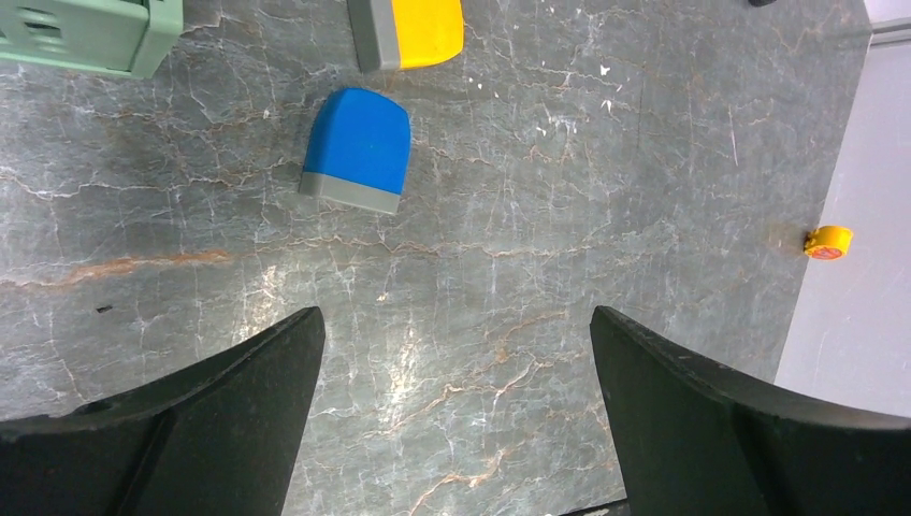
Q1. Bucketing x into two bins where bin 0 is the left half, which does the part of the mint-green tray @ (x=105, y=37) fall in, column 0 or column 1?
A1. column 0

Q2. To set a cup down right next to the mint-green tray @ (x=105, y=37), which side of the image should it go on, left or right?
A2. left

